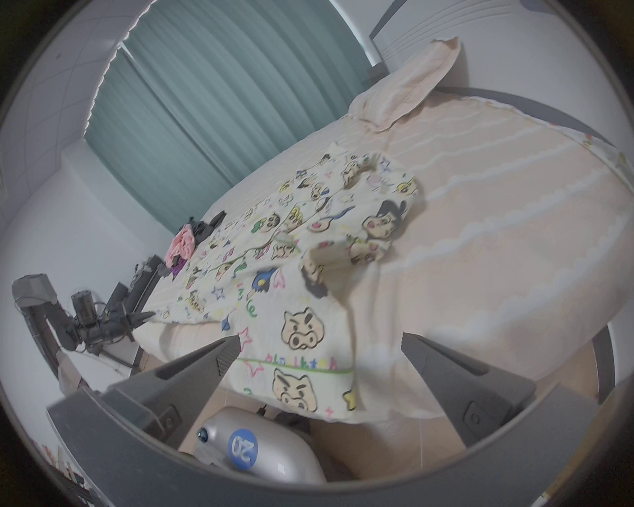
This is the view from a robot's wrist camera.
further back: point x=304, y=402 or point x=308, y=106	point x=308, y=106
depth at point x=228, y=262	34.0 centimetres
point x=438, y=219 camera depth	15.7 centimetres
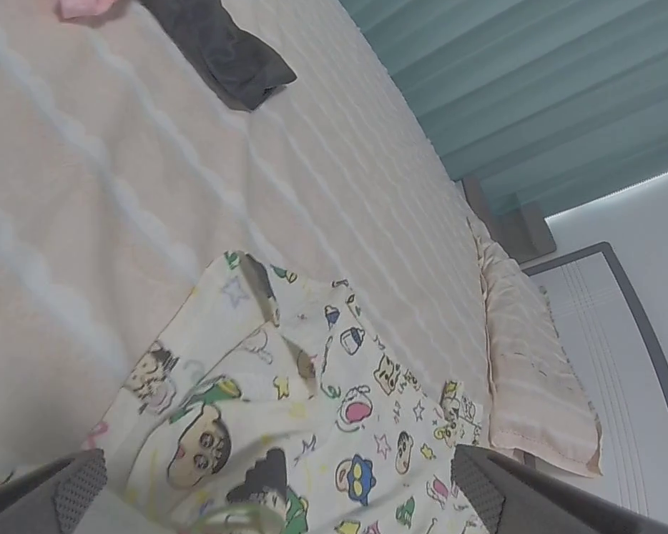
further back: point x=337, y=327 or point x=344, y=482	point x=337, y=327
depth at point x=333, y=166	46.9 centimetres
point x=575, y=327 camera depth	114.3 centimetres
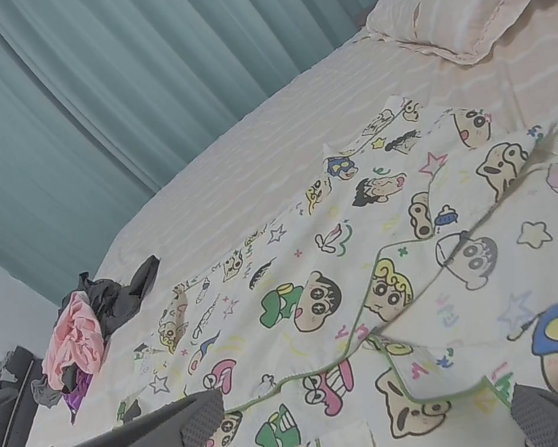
further back: point x=113, y=139 or point x=155, y=366	point x=113, y=139
depth at point x=279, y=285	30.7 centimetres
point x=138, y=340 camera depth	50.8 centimetres
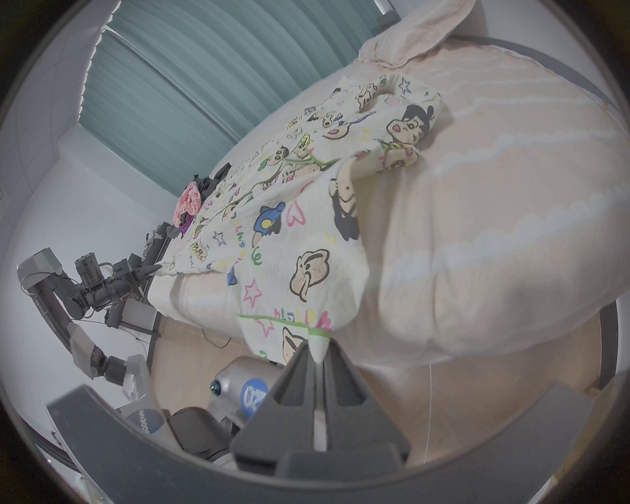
further back: point x=297, y=229 or point x=433, y=239	point x=297, y=229
depth at point x=427, y=353	9.3 centimetres
point x=262, y=156 camera depth	36.0 centimetres
